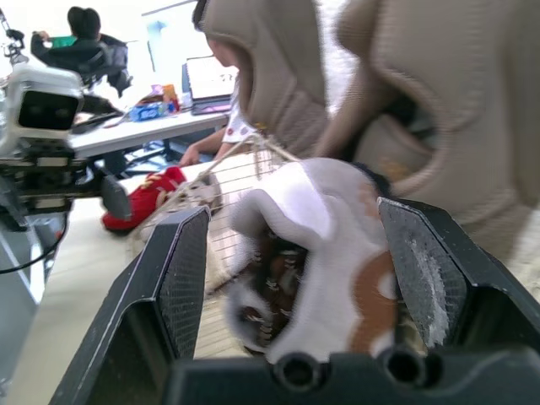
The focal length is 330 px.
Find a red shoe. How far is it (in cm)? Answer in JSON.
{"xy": [150, 194], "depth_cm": 55.6}
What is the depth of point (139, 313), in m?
0.062
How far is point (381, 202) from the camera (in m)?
0.109
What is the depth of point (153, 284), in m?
0.064
